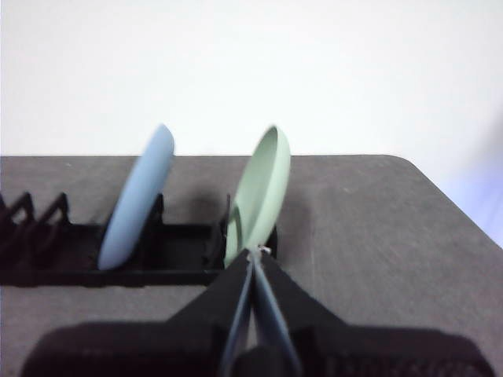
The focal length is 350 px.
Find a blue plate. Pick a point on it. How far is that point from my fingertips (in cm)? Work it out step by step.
Where the fingertips would meet: pixel (257, 255), depth ≈ 13.4 cm
Blue plate: pixel (141, 196), depth ≈ 37.6 cm
Ahead = object depth - fingertip depth = 37.6 - 13.4 = 24.2 cm
Right of the fingertips ≈ -12.3 cm
Down from the fingertips ≈ -1.6 cm
Distance = √(ahead² + right² + down²) = √(24.2² + (-12.3)² + (-1.6)²) = 27.2 cm
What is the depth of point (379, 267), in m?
0.497
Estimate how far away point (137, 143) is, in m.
0.792
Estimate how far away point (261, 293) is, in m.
0.101
